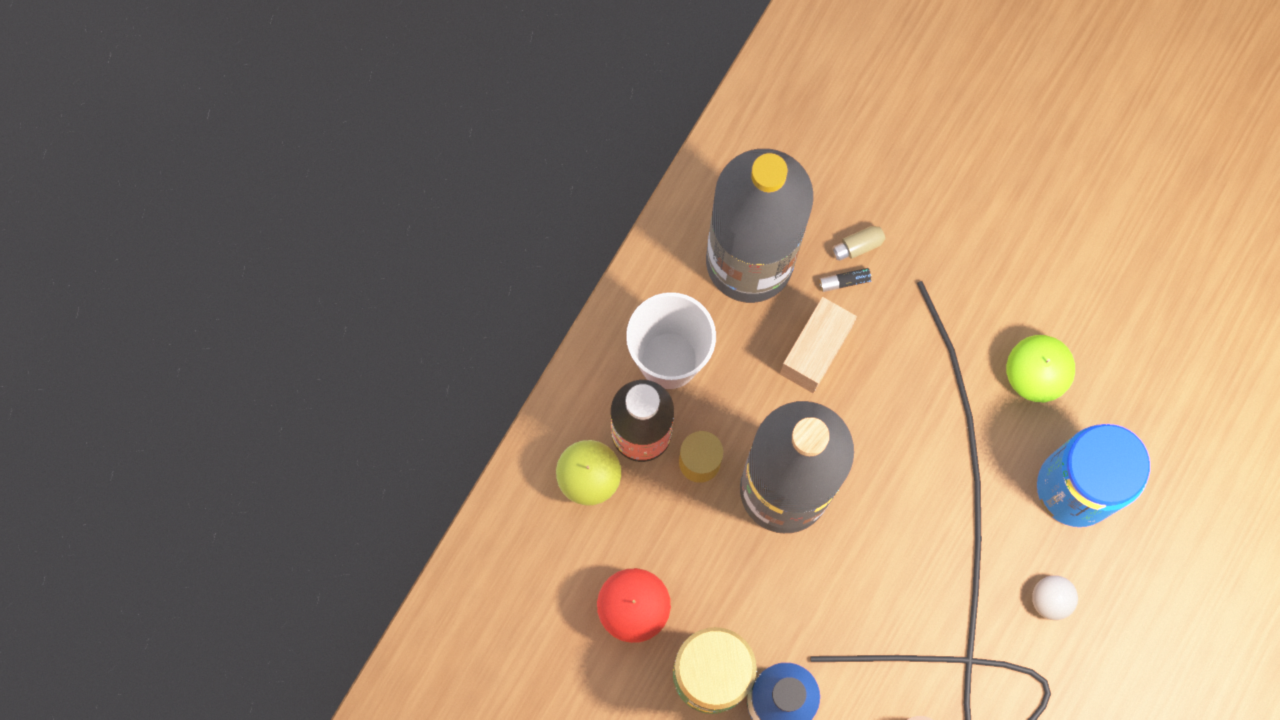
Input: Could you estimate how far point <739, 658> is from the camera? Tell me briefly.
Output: Estimated at 6.5 feet.
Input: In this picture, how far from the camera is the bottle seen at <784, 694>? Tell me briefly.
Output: 6.3 feet or so.
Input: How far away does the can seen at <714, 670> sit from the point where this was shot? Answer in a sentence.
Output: It's about 6.4 feet away.
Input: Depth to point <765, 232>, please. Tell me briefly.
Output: Depth: 6.3 feet.
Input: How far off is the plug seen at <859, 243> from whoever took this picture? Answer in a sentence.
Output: I'd say 7.0 feet.
